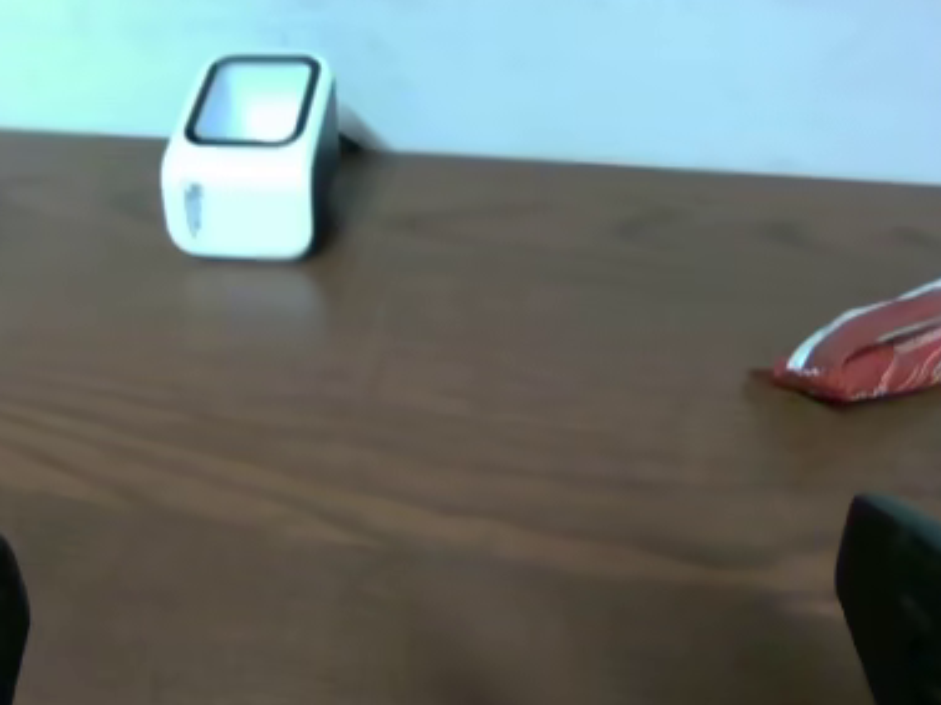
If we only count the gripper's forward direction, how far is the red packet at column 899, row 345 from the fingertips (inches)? 9.4 in
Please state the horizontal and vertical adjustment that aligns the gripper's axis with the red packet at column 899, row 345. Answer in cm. 21.2 cm right / 9.4 cm down
